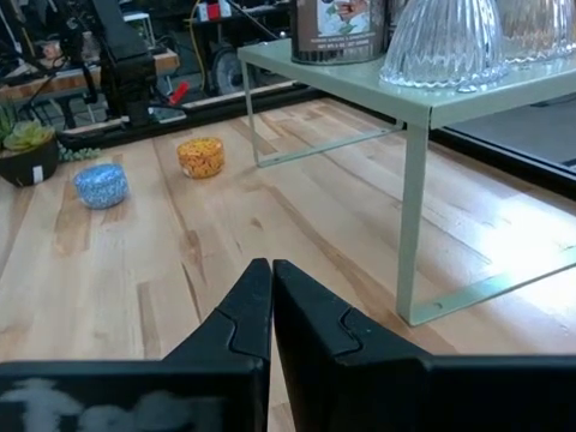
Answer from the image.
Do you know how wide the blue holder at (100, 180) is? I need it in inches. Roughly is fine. 2
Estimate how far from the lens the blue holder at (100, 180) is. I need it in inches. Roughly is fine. 18
